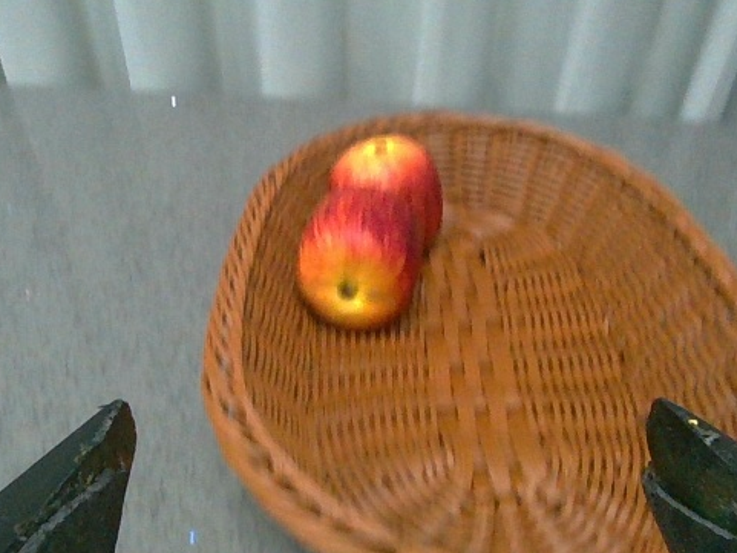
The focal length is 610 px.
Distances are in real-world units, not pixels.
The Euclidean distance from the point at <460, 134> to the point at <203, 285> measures 201 mm.
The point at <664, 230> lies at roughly 331 mm from the camera.
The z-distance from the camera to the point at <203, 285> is 376 mm.
